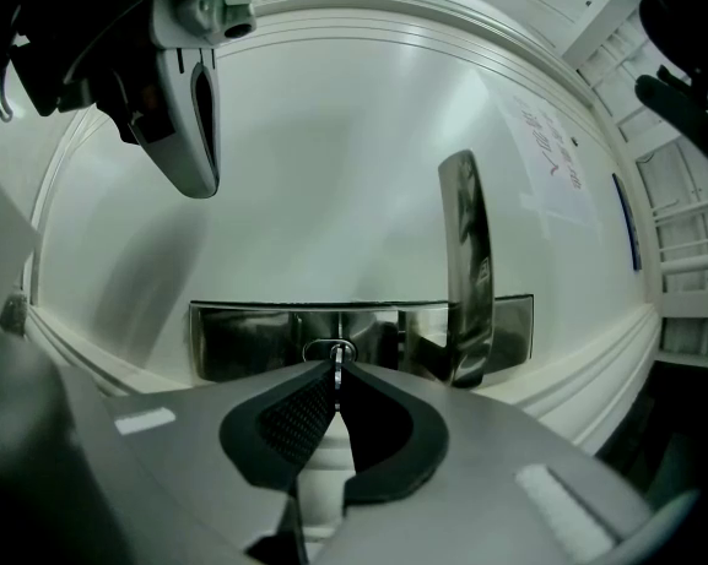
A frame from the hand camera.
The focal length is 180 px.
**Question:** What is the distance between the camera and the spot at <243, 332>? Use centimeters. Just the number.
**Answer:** 12.6

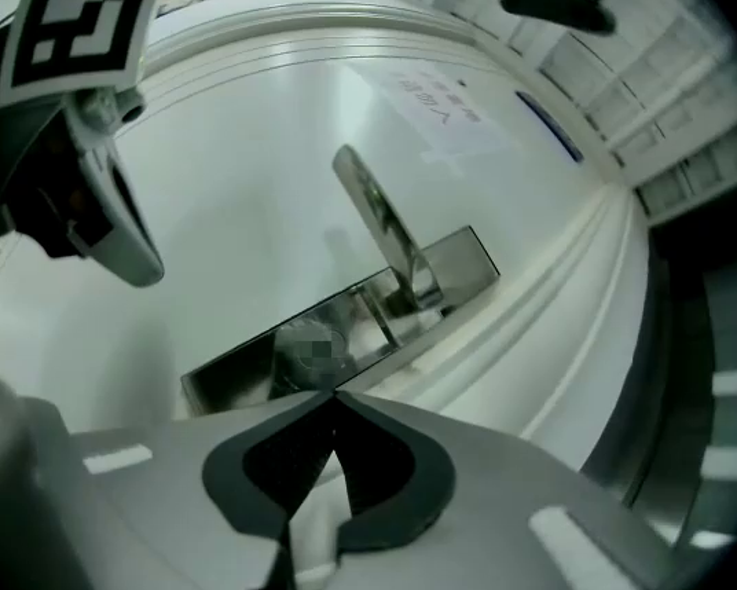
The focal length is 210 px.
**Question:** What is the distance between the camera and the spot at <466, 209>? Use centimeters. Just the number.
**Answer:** 23.4

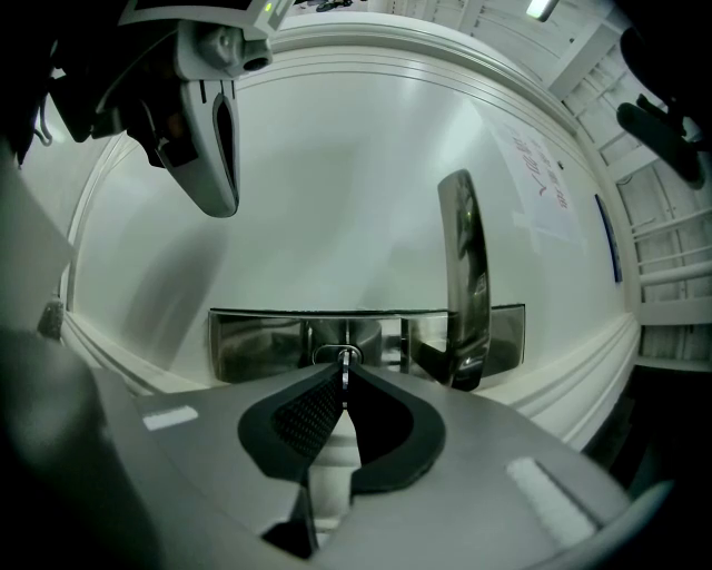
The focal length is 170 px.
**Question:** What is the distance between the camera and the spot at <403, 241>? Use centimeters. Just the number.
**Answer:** 14.9

